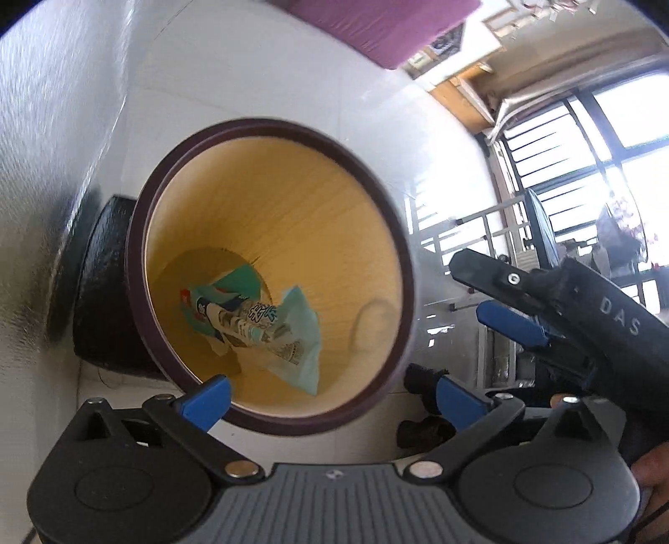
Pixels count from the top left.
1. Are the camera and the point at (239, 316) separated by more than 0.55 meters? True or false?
false
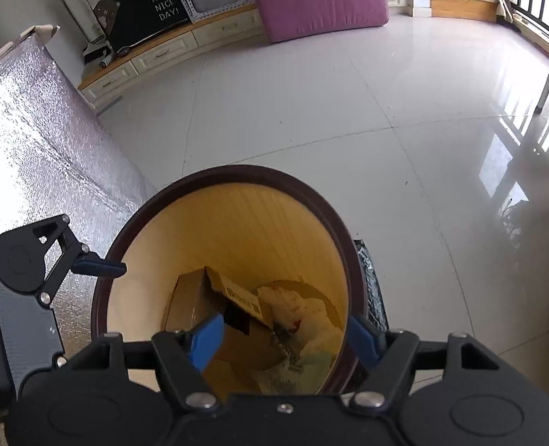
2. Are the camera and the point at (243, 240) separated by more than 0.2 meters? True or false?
true
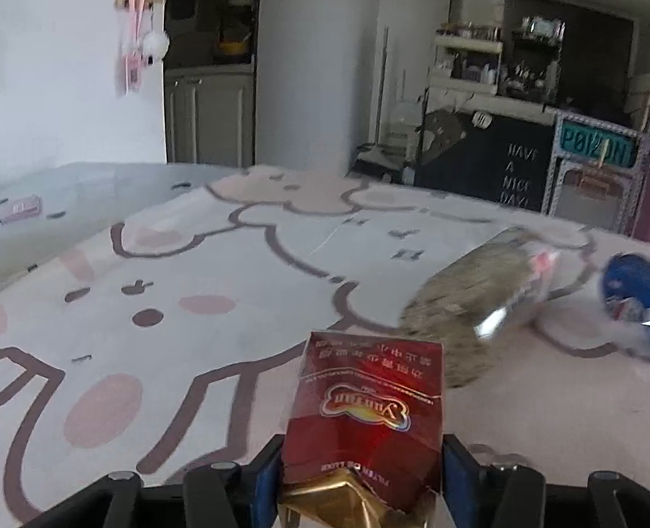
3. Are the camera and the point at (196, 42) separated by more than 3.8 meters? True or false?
false
